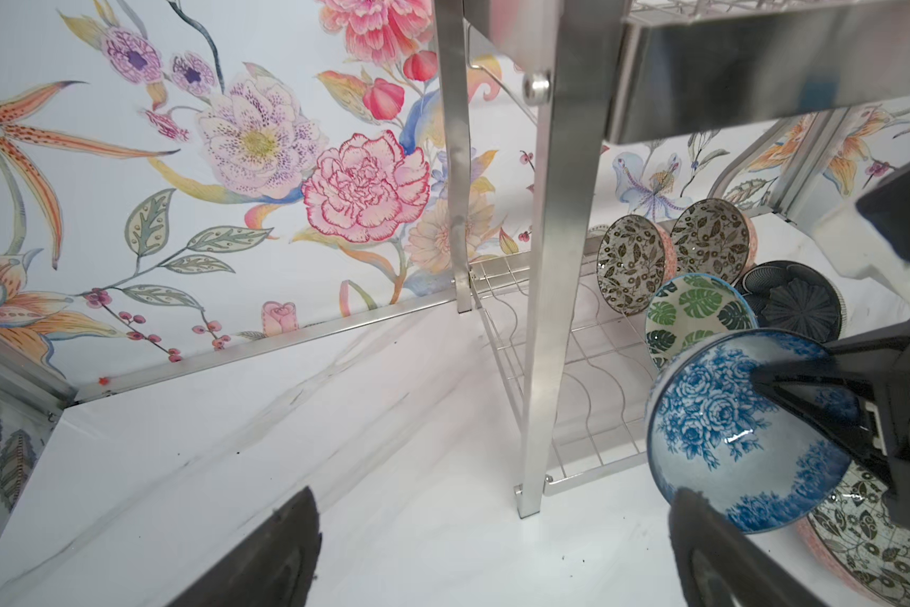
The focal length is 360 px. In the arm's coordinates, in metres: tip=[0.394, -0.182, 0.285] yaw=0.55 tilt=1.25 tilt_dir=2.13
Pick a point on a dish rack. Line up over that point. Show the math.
Dish rack: pixel (542, 274)
Going straight down, the gripper lands: below the image
Gap right in the image ≈ 0.021 m
Gap up in the image ≈ 0.080 m
Image right, in the arm's axes = (cos(yaw), sin(yaw)) = (cos(0.55), sin(0.55)) = (0.853, 0.523)
Image up, in the arm's axes = (-sin(yaw), cos(yaw)) = (-0.523, 0.853)
Move = gap right * image right + gap up * image up = 0.021 * (0.853, 0.523) + 0.080 * (-0.523, 0.853) = (-0.024, 0.079) m
Goal = tip + move = (0.394, -0.182) + (-0.024, 0.079) = (0.370, -0.103) m
Distance to move = sqrt((-0.024)^2 + 0.079^2) = 0.083 m
Lined up to begin with (within 0.02 m)? 0.083 >= 0.02, so no
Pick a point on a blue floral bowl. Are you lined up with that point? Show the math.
Blue floral bowl: pixel (718, 428)
Going straight down, the gripper lands: below the image
Gap right in the image ≈ 0.147 m
Gap up in the image ≈ 0.082 m
Image right, in the arm's axes = (cos(yaw), sin(yaw)) = (cos(0.55), sin(0.55)) = (0.853, 0.523)
Image up, in the arm's axes = (-sin(yaw), cos(yaw)) = (-0.523, 0.853)
Move = gap right * image right + gap up * image up = 0.147 * (0.853, 0.523) + 0.082 * (-0.523, 0.853) = (0.083, 0.147) m
Goal = tip + move = (0.394, -0.182) + (0.083, 0.147) = (0.477, -0.035) m
Distance to move = sqrt(0.083^2 + 0.147^2) = 0.169 m
Lined up (within 0.02 m)? 0.169 >= 0.02, so no
